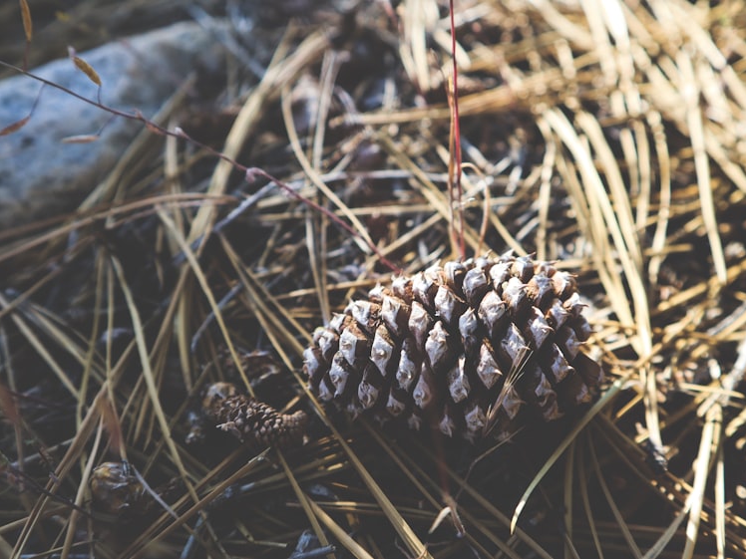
(1) I'm trying to tell which is farther from the camera, the point at (174,288) or the small pine cone @ (459,349).
Solution: the point at (174,288)
(2) I'm trying to tell which is farther from the camera, the point at (451,352) or the point at (534,180).
Solution: the point at (534,180)
(3) Estimate depth: the point at (709,283). In millimeters, please.
Solution: 261 millimetres
(4) distance the small pine cone @ (459,349) and the point at (534,180)
In millimeters, please.
Solution: 108 millimetres
